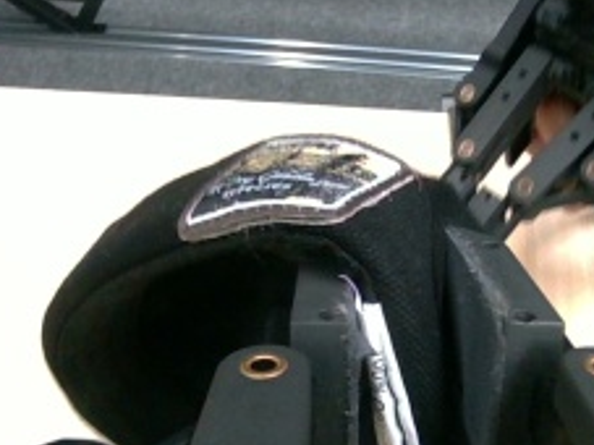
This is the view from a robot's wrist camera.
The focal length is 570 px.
Estimate the camera's range to point x=129, y=30. Answer in a sentence.

The z-distance from the camera to point x=129, y=30 is 142.5 cm.

Estimate the camera's range to point x=584, y=284. Answer in a sentence.

The z-distance from the camera to point x=584, y=284 is 32.6 cm.

Estimate the camera's range to point x=385, y=19. Answer in a sentence.

The z-distance from the camera to point x=385, y=19 is 139.5 cm.

